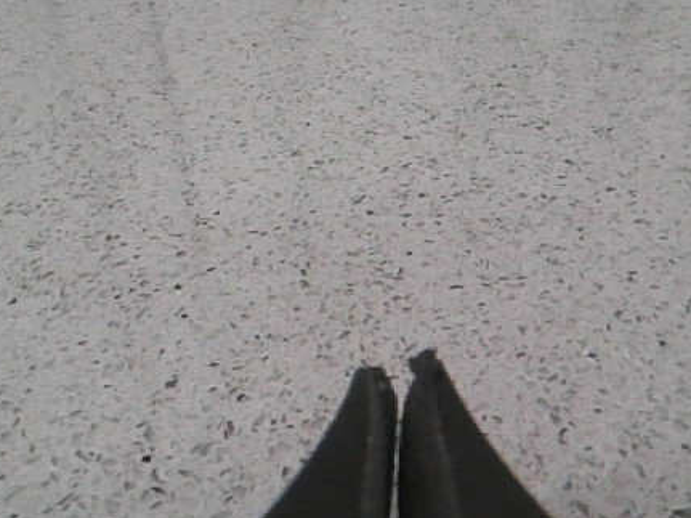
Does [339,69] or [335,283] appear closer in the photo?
[335,283]

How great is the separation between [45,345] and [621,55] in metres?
0.228

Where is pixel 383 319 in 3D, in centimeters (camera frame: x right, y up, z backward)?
(0.9, -1.5, -19.5)

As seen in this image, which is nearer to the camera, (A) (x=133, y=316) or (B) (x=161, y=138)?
(A) (x=133, y=316)

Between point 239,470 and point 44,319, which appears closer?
point 239,470

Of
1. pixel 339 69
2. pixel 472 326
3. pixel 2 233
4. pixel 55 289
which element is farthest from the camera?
pixel 339 69

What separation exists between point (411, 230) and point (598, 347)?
0.063 m

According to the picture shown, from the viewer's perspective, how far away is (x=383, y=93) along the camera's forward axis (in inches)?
11.32

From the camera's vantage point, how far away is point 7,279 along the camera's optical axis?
0.716 ft

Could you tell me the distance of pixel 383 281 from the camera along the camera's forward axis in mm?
206

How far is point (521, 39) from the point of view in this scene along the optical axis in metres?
0.316

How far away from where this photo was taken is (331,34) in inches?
13.10

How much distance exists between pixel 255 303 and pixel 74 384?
0.147ft

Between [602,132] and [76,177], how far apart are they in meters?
0.170

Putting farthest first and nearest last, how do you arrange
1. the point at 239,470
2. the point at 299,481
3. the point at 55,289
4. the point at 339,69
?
the point at 339,69, the point at 55,289, the point at 239,470, the point at 299,481

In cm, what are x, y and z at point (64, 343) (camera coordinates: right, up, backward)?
(-6.7, -2.0, -19.7)

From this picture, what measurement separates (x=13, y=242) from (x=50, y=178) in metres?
0.033

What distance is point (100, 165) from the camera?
261mm

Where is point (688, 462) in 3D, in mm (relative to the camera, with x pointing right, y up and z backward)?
(68, -40, -157)

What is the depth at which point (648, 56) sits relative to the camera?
29.5 cm

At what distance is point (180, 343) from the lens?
19.4cm

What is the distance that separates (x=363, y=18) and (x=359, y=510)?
0.973ft

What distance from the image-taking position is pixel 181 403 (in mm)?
180
